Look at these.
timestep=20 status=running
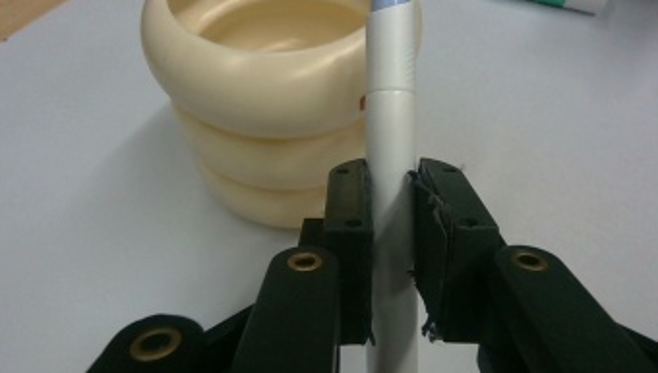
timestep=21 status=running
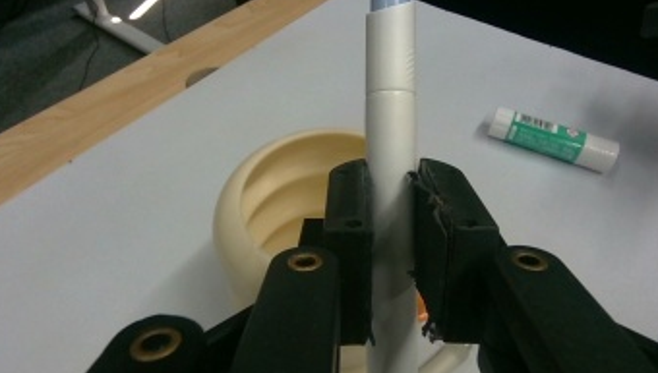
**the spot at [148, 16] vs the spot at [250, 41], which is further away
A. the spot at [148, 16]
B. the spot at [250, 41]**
A

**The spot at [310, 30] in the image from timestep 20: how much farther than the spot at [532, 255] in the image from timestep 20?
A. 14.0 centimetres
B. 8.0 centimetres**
A

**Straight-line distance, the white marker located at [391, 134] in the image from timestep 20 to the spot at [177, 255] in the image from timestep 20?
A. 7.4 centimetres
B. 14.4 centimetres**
B

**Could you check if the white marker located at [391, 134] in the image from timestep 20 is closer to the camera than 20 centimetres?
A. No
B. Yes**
B

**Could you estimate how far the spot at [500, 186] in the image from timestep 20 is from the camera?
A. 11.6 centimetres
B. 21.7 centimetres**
B

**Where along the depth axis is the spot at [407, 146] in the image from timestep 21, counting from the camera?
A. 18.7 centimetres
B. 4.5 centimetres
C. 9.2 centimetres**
C

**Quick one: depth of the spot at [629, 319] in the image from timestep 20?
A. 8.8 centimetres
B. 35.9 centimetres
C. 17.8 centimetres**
C

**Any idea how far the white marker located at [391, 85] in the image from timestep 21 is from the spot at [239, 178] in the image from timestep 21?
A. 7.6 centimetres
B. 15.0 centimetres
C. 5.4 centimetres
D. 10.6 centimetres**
D

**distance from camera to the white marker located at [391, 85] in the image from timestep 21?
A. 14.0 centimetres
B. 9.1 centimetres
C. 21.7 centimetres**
B

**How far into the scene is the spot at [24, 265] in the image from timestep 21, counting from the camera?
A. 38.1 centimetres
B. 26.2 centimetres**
B

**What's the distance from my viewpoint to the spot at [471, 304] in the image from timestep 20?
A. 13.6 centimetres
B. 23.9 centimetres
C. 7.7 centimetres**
C

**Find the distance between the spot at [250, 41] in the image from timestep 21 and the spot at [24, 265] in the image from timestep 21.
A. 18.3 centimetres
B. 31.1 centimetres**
B

